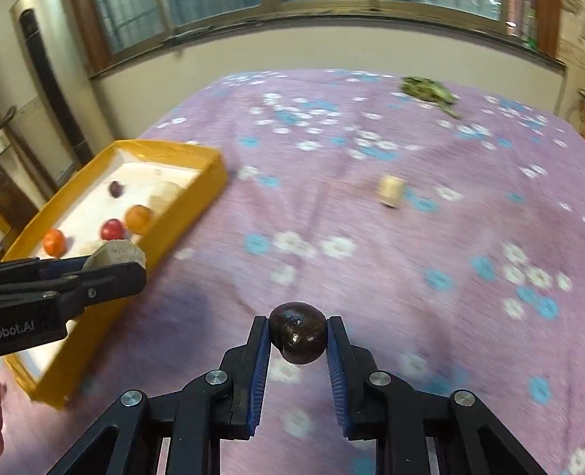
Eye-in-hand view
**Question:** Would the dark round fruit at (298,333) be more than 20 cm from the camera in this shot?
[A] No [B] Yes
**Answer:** [A] No

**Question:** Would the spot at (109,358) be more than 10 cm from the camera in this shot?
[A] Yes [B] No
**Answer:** [A] Yes

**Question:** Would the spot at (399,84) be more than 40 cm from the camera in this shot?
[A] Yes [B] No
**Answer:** [A] Yes

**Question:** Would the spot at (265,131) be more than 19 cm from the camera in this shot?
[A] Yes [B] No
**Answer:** [A] Yes

